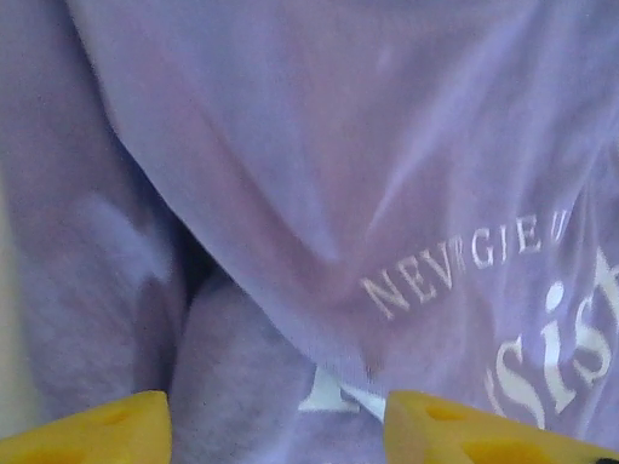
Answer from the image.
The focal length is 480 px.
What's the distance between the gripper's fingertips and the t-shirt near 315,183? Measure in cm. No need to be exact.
6 centimeters
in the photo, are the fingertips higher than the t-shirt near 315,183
no
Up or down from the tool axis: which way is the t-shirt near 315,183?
up
